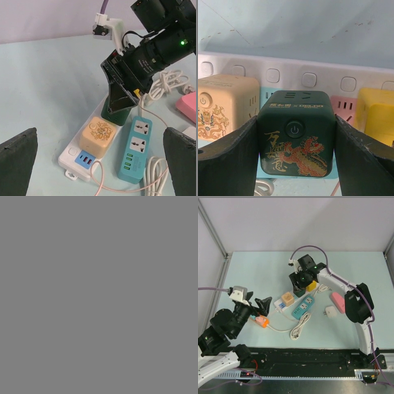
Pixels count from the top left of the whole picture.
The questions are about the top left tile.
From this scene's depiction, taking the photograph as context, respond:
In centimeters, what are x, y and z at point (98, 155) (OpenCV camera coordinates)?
(0.0, 11.7, 42.9)

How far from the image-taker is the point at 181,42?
0.33 m

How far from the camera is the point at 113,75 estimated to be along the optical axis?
378 mm

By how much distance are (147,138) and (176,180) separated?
14.97 inches

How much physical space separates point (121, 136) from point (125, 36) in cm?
24.1

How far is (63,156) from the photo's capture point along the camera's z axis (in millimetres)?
437

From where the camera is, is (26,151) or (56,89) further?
(56,89)

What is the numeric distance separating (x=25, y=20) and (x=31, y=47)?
8.0 centimetres

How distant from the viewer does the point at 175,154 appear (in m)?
0.12

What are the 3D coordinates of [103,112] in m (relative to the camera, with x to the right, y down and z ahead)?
(0.011, 0.033, 0.477)

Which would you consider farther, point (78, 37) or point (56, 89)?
point (78, 37)

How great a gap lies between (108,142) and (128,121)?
15.7 centimetres

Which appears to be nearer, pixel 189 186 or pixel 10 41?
pixel 189 186

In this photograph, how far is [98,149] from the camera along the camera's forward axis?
41.3 cm

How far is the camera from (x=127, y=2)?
2.475 ft

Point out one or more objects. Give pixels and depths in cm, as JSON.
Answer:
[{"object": "teal power strip", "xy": [134, 146], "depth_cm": 47.3}]

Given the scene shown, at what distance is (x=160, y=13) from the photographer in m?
0.32

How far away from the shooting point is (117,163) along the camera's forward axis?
1.554 feet
